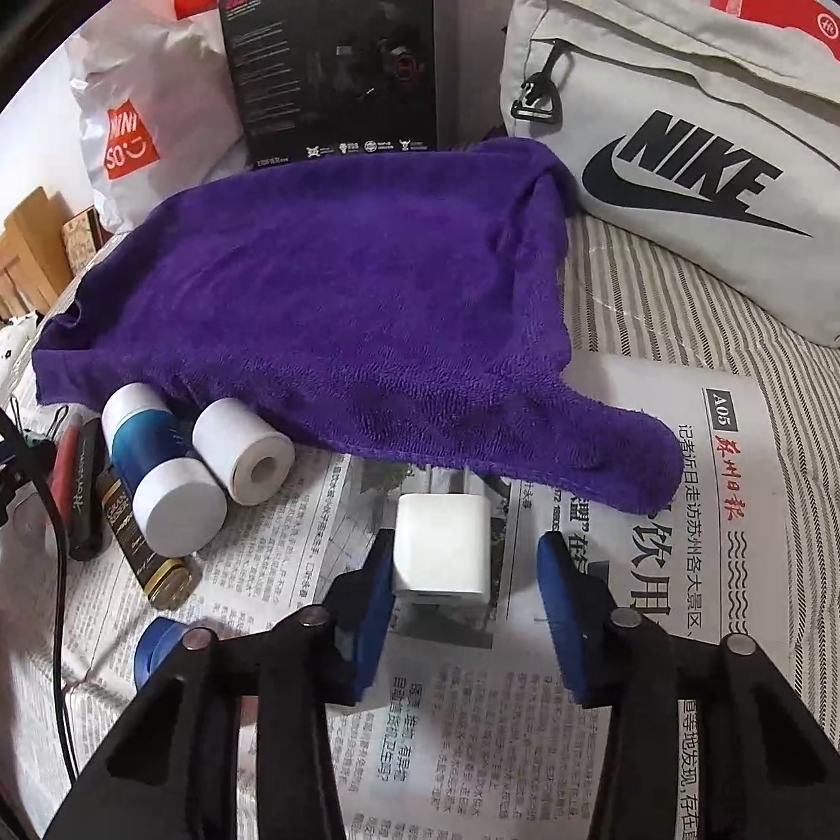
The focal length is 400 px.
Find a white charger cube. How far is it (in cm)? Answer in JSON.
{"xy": [442, 532], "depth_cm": 10.6}
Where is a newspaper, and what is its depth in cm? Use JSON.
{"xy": [467, 739], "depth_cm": 9.4}
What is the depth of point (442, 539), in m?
0.10
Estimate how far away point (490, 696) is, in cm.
10.2
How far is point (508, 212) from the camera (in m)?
0.21
